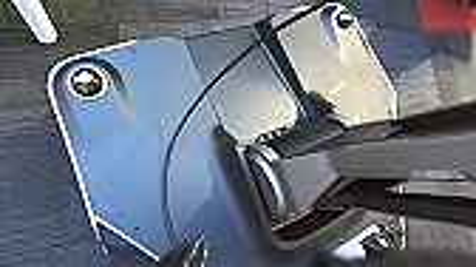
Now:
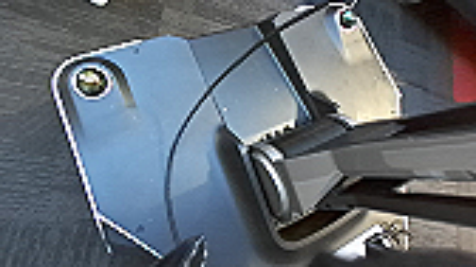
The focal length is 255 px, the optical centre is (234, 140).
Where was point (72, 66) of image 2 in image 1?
moved
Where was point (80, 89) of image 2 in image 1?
moved
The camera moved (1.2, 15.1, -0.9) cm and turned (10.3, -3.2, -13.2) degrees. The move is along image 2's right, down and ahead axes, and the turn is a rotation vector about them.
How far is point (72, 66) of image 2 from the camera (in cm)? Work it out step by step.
Same point in image 1: it moved, so can't triangulate
Depth: about 37.8 cm
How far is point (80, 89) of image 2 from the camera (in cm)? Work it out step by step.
Same point in image 1: it moved, so can't triangulate
Depth: about 37.6 cm
